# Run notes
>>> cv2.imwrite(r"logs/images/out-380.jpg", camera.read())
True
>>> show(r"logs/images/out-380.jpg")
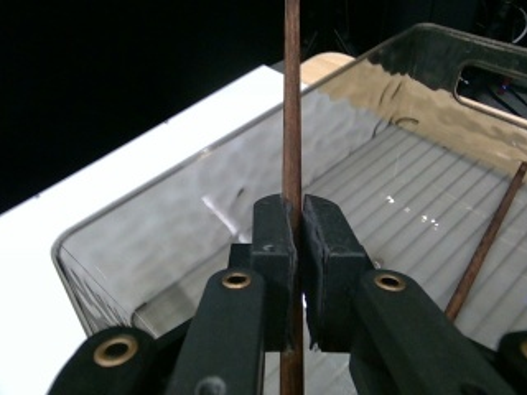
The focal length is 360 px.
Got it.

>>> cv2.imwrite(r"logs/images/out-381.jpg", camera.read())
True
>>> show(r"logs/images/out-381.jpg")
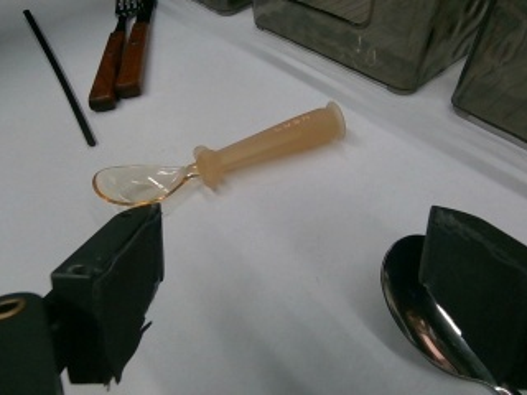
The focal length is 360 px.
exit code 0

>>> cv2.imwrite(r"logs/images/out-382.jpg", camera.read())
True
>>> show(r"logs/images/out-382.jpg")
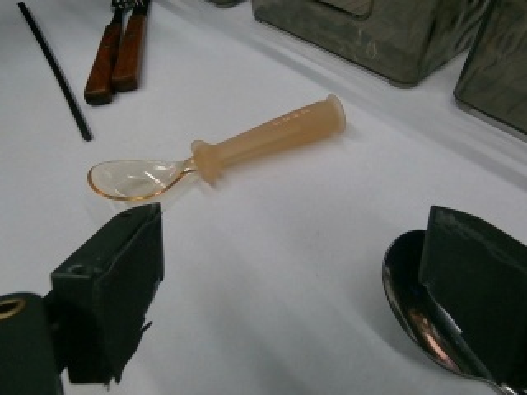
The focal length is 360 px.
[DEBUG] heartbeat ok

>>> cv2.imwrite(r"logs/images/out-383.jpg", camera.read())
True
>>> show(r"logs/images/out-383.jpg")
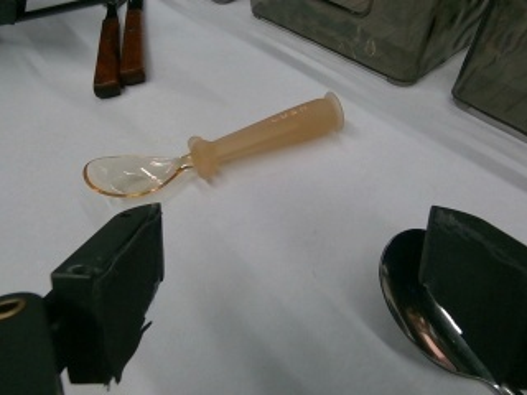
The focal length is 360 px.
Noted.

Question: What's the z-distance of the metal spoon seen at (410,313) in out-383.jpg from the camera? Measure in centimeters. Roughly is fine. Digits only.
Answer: 11

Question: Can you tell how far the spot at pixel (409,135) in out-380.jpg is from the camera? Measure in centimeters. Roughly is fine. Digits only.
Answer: 28

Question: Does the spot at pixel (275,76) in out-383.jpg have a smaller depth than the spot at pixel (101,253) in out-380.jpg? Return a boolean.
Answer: False

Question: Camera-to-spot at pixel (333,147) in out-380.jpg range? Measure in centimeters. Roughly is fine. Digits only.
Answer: 25

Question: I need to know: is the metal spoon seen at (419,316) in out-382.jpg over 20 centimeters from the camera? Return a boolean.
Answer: False

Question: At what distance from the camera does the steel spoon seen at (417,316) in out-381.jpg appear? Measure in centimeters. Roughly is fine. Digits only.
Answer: 12

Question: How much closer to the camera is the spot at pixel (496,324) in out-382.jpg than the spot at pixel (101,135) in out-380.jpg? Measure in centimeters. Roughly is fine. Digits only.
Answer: 49

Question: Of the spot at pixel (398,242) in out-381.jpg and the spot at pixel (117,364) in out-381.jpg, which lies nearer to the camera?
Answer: spot at pixel (117,364) in out-381.jpg

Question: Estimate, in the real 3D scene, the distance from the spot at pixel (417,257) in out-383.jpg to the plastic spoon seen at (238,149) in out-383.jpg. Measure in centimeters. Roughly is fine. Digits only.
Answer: 10

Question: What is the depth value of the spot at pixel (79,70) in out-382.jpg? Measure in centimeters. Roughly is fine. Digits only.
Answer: 26

